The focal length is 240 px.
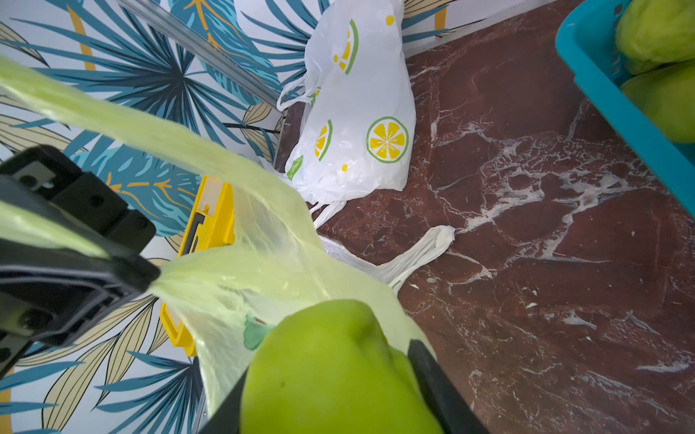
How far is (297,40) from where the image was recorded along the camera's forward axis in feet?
1.834

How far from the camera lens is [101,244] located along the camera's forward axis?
93mm

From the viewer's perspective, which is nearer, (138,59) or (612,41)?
(612,41)

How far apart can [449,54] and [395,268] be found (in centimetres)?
36.6

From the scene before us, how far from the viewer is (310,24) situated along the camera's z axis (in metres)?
0.514

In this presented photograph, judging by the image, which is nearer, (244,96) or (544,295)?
(544,295)

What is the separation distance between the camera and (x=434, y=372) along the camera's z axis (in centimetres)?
7.5

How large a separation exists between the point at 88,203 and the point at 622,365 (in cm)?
45.3

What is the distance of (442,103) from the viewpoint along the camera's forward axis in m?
0.420

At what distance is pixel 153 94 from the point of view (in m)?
0.566

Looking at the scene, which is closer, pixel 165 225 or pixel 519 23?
pixel 519 23

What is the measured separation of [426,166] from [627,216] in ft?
0.766

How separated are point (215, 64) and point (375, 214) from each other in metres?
0.582

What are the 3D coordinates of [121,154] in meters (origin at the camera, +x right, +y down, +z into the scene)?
(-0.476, -0.119, 0.528)

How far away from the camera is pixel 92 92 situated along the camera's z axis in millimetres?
491

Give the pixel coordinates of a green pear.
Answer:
(330, 375)

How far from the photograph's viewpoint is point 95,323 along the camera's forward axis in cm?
11.3

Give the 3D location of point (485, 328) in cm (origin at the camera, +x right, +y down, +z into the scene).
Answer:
(18.3, 13.7, 31.0)
